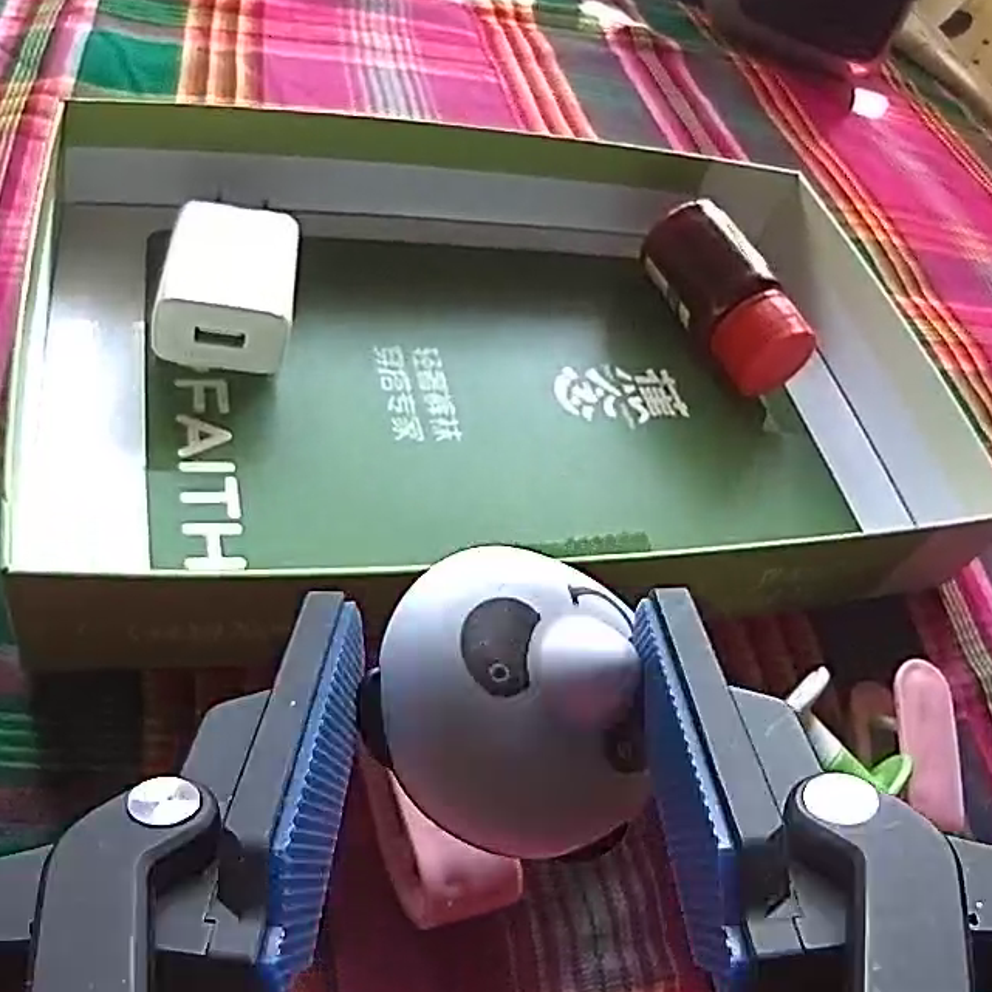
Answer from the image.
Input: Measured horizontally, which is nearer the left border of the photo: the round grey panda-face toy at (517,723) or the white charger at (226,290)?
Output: The white charger
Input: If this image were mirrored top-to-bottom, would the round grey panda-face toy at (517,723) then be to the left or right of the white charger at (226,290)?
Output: Right
